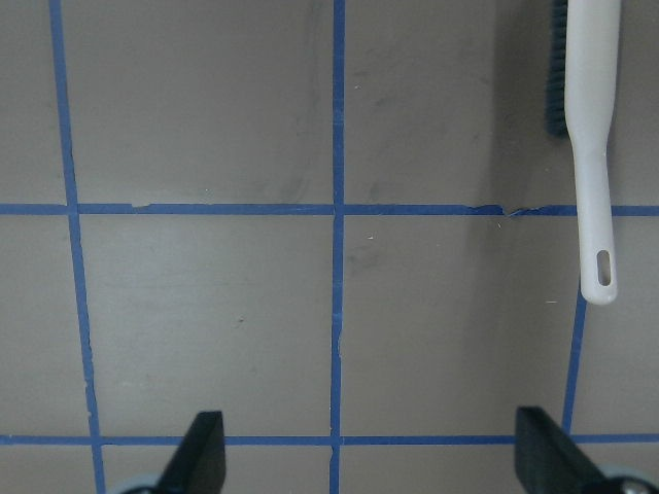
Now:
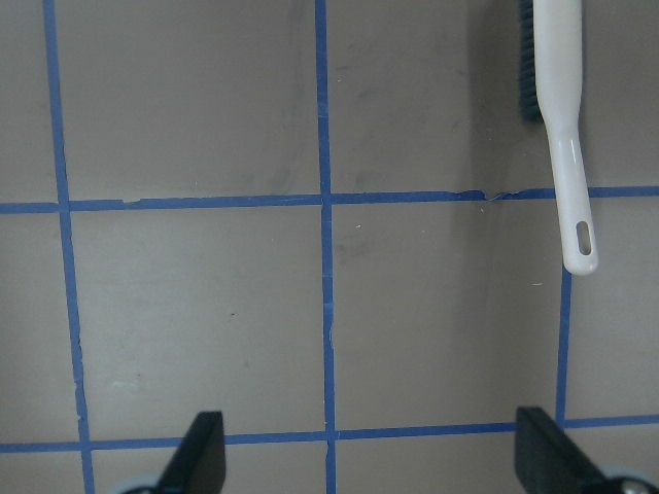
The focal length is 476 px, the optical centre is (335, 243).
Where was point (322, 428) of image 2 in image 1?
[327, 433]
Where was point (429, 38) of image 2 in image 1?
[454, 44]
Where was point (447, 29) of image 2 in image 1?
[473, 34]
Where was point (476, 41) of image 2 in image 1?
[503, 48]
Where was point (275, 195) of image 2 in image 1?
[286, 203]
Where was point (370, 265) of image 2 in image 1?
[381, 277]
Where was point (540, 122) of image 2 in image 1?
[566, 138]
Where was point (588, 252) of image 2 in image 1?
[607, 283]
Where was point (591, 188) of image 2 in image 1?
[615, 208]
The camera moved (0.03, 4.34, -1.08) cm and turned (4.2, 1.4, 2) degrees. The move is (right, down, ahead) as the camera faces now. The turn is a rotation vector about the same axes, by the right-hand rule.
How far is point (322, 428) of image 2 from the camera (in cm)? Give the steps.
Same point in image 1: (327, 433)
Lens distortion: small
With the camera's turn undone = (327, 433) rotated by (-4.2, -1.4, -2) degrees = (322, 475)
Parallax in y = 475 - 428 = 47 px
Pixels from centre = 475 - 243 = 232 px
Depth = (focal length × move down - pixels from centre × move ahead) / parallax = (476 × 4.34 - 232 × (-1.08)) / 47 = (2065.84 - (-250.56)) / 47 = 2316.4 / 47 = 49.3 cm
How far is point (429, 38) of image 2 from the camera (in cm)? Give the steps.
Same point in image 1: (454, 44)
Lens distortion: small
With the camera's turn undone = (454, 44) rotated by (-4.2, -1.4, -2) degrees = (432, 81)
Parallax in y = 81 - 38 = 43 px
Pixels from centre = 81 - 243 = -162 px
Depth = (focal length × move down - pixels from centre × move ahead) / parallax = (476 × 4.34 - (-162) × (-1.08)) / 43 = (2065.84 - 174.96) / 43 = 1890.88 / 43 = 44.0 cm
